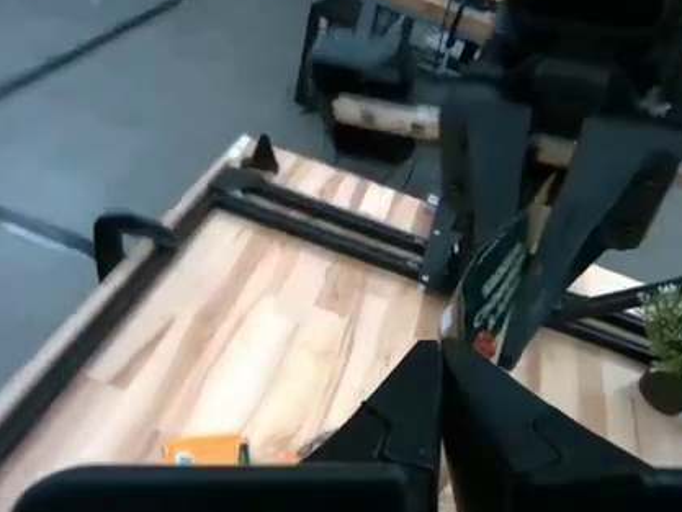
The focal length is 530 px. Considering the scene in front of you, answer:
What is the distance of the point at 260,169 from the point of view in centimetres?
84.4

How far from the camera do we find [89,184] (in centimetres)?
199.7

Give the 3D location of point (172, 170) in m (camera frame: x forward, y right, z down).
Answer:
(2.141, -0.647, -0.329)

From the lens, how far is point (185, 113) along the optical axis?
96.22 inches

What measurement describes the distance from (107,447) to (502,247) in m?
0.472

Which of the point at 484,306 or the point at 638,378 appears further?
the point at 638,378

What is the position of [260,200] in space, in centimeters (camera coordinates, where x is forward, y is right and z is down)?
(78.7, -11.4, -8.0)

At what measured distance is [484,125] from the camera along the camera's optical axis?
0.538ft

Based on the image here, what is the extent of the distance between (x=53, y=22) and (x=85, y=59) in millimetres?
372

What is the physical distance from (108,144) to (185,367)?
185.4 centimetres

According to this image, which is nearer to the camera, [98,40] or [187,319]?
[187,319]

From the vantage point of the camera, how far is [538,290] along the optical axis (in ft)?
0.480

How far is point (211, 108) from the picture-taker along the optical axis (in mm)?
2511

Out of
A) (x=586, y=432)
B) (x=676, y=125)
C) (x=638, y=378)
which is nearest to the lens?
(x=586, y=432)

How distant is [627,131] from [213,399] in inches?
19.28

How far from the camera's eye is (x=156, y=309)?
0.616m

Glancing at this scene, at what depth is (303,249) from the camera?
0.739 metres

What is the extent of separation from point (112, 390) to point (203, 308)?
0.135 m

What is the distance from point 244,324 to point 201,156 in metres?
1.750

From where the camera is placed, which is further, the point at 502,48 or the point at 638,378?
the point at 638,378

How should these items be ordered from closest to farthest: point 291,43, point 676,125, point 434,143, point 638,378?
point 676,125 → point 434,143 → point 638,378 → point 291,43

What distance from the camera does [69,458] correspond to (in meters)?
0.480

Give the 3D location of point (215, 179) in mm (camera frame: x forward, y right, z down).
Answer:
(776, -176, -108)
